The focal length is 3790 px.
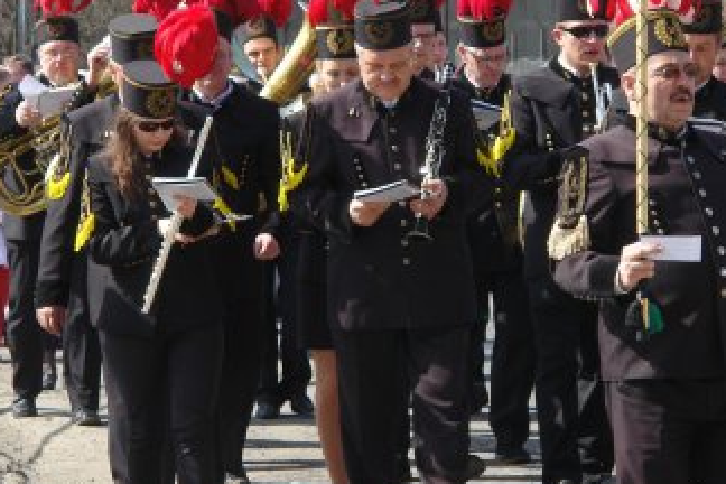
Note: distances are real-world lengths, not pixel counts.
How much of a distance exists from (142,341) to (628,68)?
3.09m

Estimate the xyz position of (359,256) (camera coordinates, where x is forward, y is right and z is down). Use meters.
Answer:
(14.04, -0.01, 0.05)

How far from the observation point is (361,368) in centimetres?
1416

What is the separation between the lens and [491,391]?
1764 centimetres

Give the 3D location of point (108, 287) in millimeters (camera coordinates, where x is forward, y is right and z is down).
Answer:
(13980, -936, 169)

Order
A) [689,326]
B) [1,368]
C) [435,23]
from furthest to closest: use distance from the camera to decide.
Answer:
[1,368] > [435,23] > [689,326]

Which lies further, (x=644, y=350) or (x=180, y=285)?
(x=180, y=285)

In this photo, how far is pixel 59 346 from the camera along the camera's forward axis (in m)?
23.1

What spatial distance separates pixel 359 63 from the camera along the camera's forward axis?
14.2 meters

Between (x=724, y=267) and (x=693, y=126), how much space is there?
46cm

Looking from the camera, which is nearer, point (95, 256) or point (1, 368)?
point (95, 256)

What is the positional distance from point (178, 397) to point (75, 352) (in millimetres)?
6256

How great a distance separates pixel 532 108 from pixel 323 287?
1.14 metres

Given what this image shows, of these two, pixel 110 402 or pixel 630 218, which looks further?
pixel 110 402

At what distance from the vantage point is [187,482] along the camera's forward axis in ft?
45.6

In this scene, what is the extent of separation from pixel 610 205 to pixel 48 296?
13.6 ft

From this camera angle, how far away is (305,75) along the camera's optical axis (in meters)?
17.7

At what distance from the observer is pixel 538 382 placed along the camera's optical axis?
15.7 m

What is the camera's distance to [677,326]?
36.2 feet

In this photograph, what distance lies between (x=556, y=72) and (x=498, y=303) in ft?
7.31

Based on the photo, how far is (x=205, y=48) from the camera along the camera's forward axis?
1414 cm

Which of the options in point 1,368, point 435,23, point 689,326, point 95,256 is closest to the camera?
point 689,326

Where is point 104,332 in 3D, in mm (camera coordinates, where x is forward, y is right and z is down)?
(14064, -959, 336)
